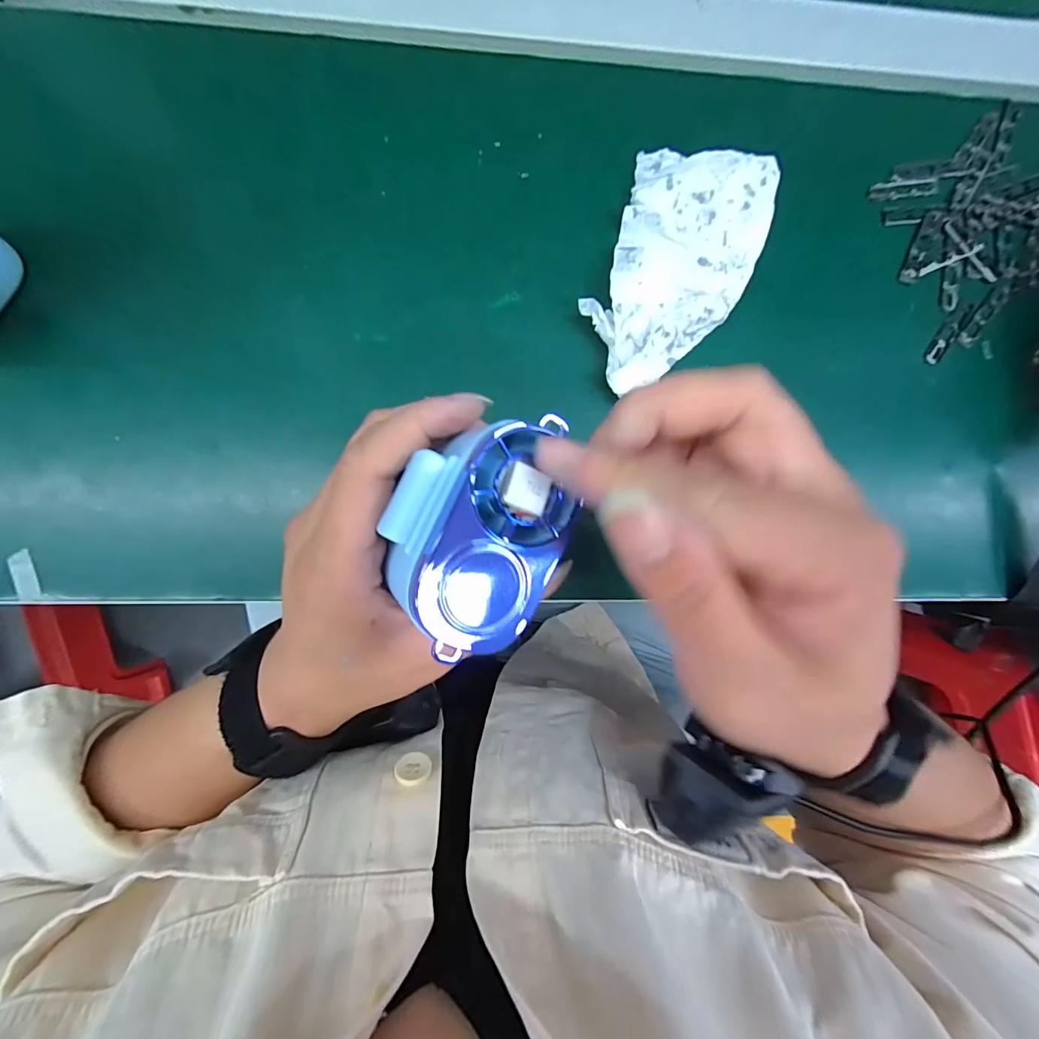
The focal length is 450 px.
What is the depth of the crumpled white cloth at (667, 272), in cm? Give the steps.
Opposite edges: (719, 150), (620, 396)
Actual size ≈ 14.2 cm
Size in the image = √((719 - 620)² + (396 - 150)²) = 265 px
Depth = focal length × actual size / size in the image = 450 × 14.2 / 265 = 24.1 cm
